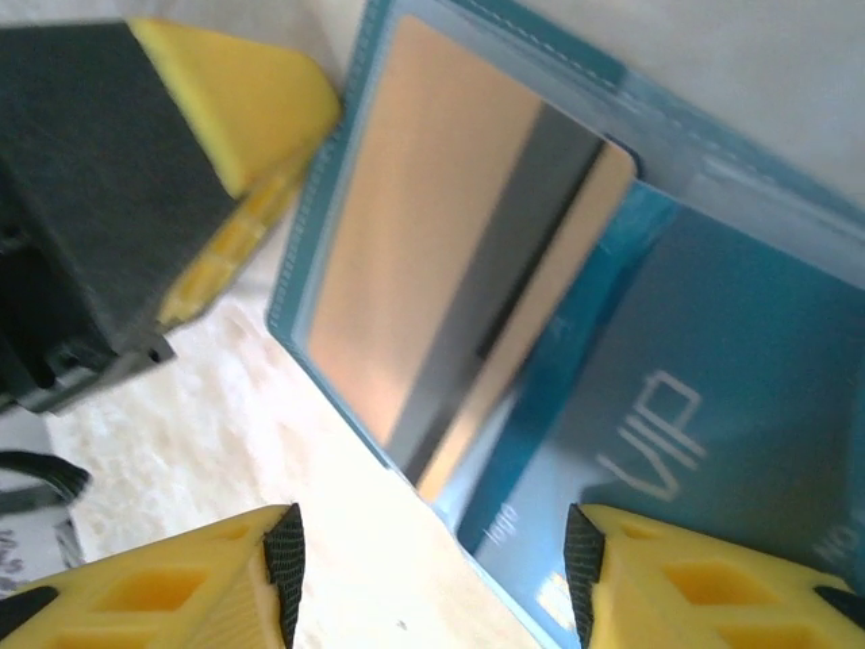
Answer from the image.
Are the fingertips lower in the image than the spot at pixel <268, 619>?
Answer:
no
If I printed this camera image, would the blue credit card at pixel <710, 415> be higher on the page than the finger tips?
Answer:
yes
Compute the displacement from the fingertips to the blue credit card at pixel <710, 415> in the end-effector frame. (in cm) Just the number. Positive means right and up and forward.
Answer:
+3.9, +2.8, -0.6
